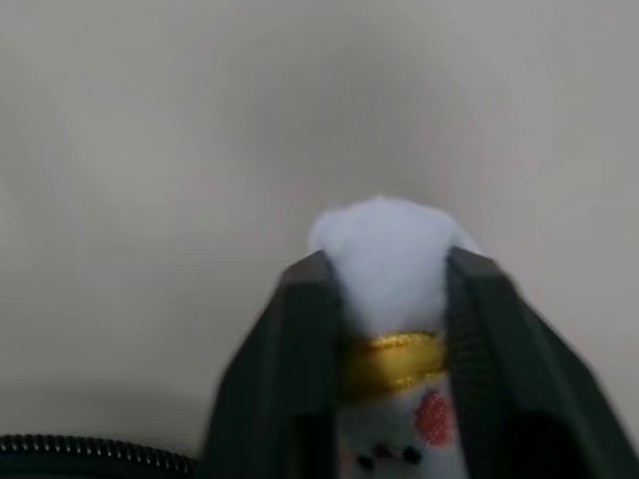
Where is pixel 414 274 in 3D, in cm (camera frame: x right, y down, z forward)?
(1.6, 0.6, 8.8)

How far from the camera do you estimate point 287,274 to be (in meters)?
0.081

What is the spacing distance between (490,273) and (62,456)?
97 millimetres

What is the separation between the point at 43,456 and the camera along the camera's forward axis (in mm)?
114

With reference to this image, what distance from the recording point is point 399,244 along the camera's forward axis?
3.48 inches

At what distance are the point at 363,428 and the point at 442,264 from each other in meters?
0.030

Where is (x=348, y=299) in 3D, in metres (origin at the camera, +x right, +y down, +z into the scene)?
(0.005, 0.010, 0.087)

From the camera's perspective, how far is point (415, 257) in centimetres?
8.8

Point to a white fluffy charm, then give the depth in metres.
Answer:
(390,304), 0.086 metres

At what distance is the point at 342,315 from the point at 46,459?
0.075 metres

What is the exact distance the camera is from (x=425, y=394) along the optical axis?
0.280ft

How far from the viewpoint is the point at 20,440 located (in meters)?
0.115

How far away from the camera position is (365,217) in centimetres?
9.1

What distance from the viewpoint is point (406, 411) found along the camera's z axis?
0.280ft

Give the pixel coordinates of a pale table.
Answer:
[339,60]
